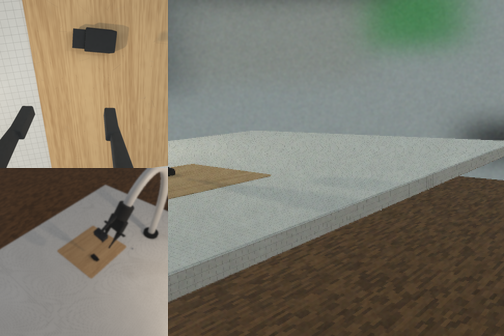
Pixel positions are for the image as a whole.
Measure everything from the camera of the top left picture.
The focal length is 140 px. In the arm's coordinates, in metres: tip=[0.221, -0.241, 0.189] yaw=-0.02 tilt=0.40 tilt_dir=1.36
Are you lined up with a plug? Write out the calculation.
Plug: pixel (94, 40)
Where the gripper would land: (74, 79)
Error right in the picture ≈ 0.023 m
Error up in the picture ≈ 0.047 m
Picture right, in the arm's axes = (cos(yaw), sin(yaw)) = (cos(-0.02), sin(-0.02)) = (1.000, -0.020)
Picture up, in the arm's axes = (-sin(yaw), cos(yaw)) = (0.020, 1.000)
Move = error right × picture right + error up × picture up = 0.023 × (1.000, -0.020) + 0.047 × (0.020, 1.000) = (0.024, 0.047) m
Target = tip + move = (0.221, -0.241) + (0.024, 0.047) = (0.245, -0.194) m
Distance to move = √(0.024² + 0.047²) = 0.053 m
Lined up (within 0.02 m)? 0.053 ≥ 0.02, so no
